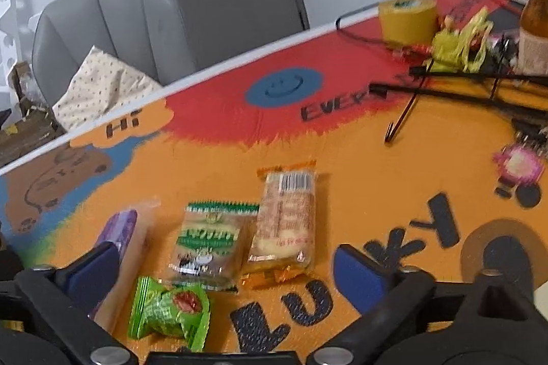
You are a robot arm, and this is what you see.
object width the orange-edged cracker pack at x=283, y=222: 4cm.
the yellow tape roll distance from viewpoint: 40cm.
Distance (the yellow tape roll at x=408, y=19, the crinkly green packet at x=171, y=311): 41cm.
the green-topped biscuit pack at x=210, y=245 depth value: 26cm.
